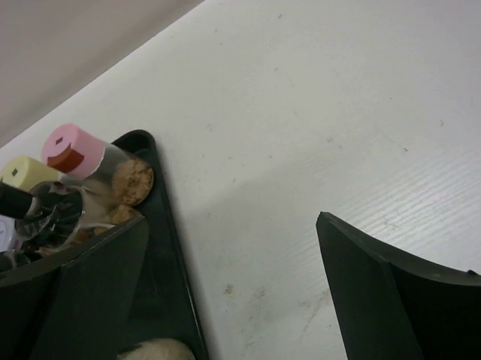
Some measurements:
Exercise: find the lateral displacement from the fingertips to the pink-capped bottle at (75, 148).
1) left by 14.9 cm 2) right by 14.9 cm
1)
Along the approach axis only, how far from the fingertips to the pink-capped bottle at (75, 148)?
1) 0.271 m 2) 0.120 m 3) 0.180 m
2)
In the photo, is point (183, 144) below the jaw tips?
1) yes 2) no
2)
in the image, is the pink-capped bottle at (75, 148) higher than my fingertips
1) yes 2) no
1)
